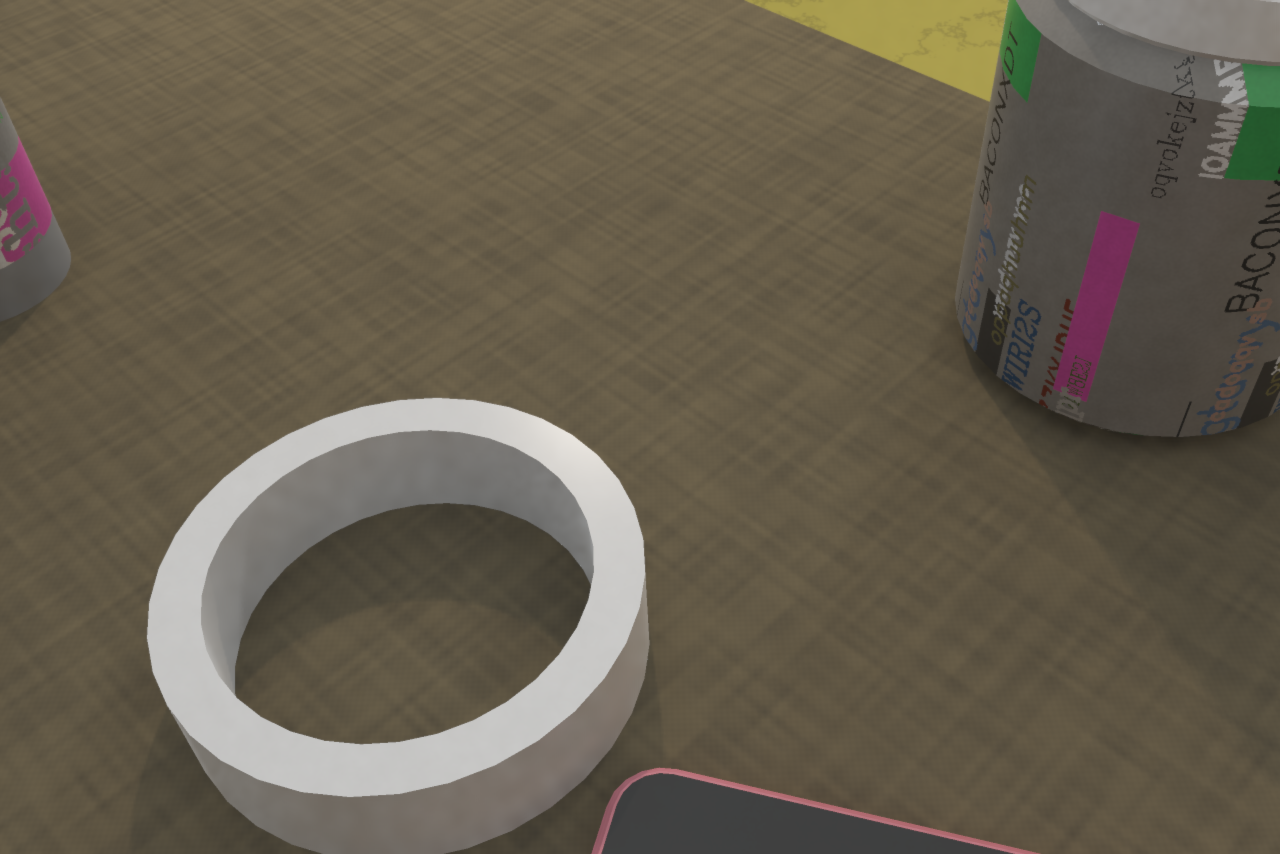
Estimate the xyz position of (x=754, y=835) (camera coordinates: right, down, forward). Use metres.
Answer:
(0.020, 0.072, 0.221)

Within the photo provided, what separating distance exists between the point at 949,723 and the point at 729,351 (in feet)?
0.377

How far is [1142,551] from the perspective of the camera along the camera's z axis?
27.1cm

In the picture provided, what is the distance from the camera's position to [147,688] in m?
0.257

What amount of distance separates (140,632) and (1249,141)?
0.789 feet

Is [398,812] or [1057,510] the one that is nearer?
[398,812]

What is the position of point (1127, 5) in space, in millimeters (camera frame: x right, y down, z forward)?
(89, -77, 230)

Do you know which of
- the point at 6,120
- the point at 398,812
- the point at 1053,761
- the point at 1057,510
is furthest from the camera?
the point at 6,120

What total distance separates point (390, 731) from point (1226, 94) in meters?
0.197

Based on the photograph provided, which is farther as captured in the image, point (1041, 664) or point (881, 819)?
point (1041, 664)

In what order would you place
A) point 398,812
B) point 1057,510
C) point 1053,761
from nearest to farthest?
point 398,812, point 1053,761, point 1057,510

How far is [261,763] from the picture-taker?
217 millimetres

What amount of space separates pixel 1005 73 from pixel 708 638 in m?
0.134

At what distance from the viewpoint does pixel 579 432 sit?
303 mm

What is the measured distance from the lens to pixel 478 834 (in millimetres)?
228

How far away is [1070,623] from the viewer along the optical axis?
10.19 inches

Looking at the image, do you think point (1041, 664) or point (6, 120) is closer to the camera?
point (1041, 664)

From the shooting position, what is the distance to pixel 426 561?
277 mm

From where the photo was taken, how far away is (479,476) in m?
0.280

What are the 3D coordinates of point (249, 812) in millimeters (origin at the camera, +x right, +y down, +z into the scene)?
(-72, 71, 231)

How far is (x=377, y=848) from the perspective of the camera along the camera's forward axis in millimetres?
225

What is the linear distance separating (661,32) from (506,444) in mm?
223

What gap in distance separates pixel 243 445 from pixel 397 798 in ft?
0.399
